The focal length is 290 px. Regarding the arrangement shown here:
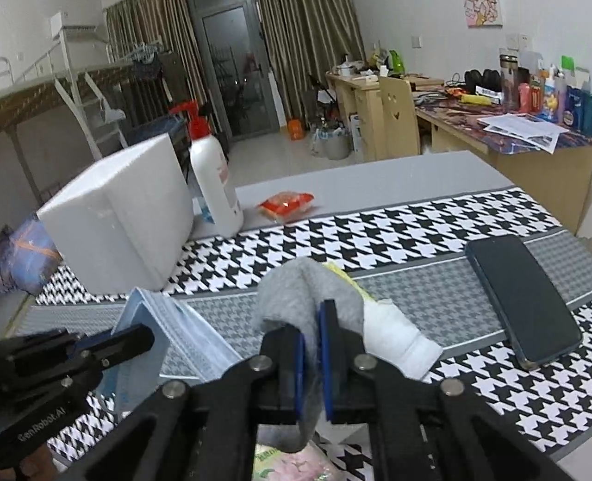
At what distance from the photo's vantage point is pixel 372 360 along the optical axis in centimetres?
7.8

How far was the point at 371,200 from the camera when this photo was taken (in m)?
0.412

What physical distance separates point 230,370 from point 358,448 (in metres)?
0.147

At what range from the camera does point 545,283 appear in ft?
0.647

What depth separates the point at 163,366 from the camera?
0.805 feet

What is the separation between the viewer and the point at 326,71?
3.200 meters

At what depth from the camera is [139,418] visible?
0.053 meters

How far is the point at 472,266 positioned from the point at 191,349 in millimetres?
275

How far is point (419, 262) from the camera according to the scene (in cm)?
28.9

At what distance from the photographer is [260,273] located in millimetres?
332

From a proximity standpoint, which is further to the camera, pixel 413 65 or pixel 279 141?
pixel 279 141

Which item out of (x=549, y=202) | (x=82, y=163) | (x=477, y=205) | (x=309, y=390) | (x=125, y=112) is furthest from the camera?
(x=125, y=112)

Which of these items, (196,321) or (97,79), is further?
(97,79)

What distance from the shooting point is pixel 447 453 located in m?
0.046

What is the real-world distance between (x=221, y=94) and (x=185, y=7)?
1.434 m

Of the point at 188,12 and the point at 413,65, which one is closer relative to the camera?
the point at 413,65

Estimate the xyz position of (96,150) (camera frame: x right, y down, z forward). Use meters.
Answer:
(-1.344, -0.587, 1.479)

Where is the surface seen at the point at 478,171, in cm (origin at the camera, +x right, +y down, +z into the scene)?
(32.6, -12.3, 42.1)

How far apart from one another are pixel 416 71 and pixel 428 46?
34.8 centimetres

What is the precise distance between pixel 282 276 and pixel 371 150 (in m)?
1.914

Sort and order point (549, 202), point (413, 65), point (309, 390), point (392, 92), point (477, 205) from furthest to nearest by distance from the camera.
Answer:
point (413, 65) > point (392, 92) > point (549, 202) > point (477, 205) > point (309, 390)

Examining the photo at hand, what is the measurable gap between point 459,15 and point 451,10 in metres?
0.085

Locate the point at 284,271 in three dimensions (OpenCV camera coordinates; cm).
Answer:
(-0.5, 1.4, 12.9)
